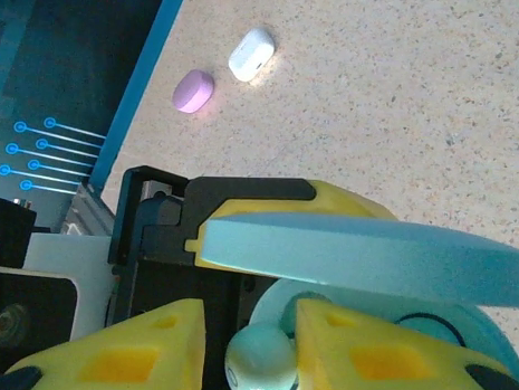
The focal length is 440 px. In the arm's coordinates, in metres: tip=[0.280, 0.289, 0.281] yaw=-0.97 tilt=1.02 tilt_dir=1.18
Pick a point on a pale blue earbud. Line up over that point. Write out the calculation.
Pale blue earbud: pixel (260, 358)
Going straight down, the gripper lands at: (259, 320)
Offset right in the image ≈ 0.002 m
Offset up in the image ≈ -0.008 m
Image right, in the arm's axes = (cos(yaw), sin(yaw)) = (cos(-0.97), sin(-0.97)) = (0.565, -0.825)
Image up, in the arm's axes = (-sin(yaw), cos(yaw)) = (0.825, 0.565)
Move = offset right · image right + offset up · image up = 0.002 · (0.565, -0.825) + (-0.008) · (0.825, 0.565) = (-0.005, -0.006) m
New position = tip + move = (0.280, 0.289) + (-0.005, -0.006) = (0.275, 0.283) m
Length of the move = √((-0.005)² + (-0.006)²) = 0.008 m
Lined up already (within 0.02 m)? 0.008 < 0.02, so yes
